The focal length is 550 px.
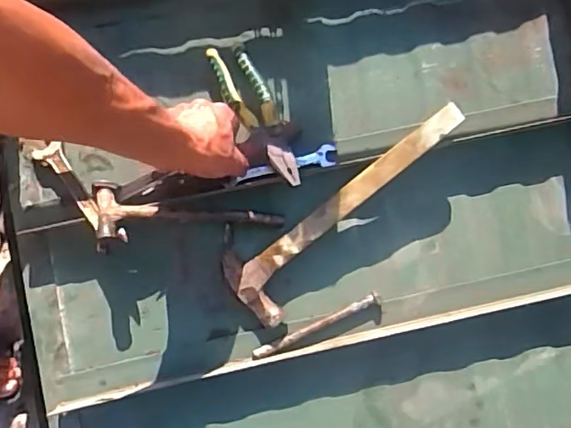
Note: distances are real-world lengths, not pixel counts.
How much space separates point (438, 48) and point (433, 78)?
0.123 ft

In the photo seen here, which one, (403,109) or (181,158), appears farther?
(403,109)

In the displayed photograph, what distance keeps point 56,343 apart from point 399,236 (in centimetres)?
42.6

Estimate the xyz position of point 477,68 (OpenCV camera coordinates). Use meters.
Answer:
(0.241, -0.182, 0.686)

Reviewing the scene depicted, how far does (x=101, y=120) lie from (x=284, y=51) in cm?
32.2

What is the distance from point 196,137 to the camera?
1.683ft

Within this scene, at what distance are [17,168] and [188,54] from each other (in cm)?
24.4

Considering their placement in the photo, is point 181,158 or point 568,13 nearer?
point 181,158

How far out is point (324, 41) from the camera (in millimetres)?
676

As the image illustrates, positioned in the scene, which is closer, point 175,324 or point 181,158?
point 181,158

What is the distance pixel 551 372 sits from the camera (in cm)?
66.7

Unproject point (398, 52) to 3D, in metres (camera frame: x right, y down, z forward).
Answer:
(0.139, -0.200, 0.680)

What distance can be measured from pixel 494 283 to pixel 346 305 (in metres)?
0.18

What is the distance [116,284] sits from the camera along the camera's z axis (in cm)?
64.8

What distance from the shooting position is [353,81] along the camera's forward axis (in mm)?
677

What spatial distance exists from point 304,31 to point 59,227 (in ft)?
1.23

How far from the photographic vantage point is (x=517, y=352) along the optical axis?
0.67m

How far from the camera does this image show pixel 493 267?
66.4 centimetres

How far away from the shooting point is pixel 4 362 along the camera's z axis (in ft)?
2.93

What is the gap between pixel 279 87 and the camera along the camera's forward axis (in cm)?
67.4

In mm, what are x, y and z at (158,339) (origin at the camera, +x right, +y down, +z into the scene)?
(-150, 148, 647)
